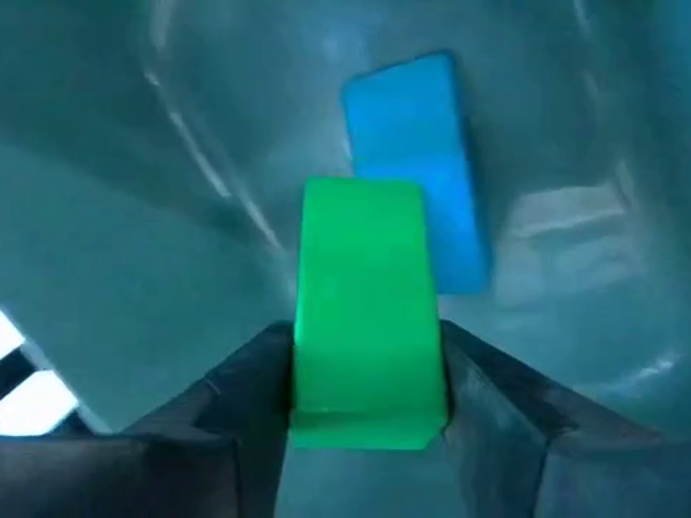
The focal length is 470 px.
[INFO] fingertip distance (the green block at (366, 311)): 1.6cm
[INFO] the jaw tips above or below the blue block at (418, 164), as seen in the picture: below
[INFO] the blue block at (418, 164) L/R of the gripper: right
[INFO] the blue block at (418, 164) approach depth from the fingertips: 2.0cm
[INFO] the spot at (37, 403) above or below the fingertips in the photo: below
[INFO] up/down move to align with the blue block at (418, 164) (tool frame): 3.9cm up
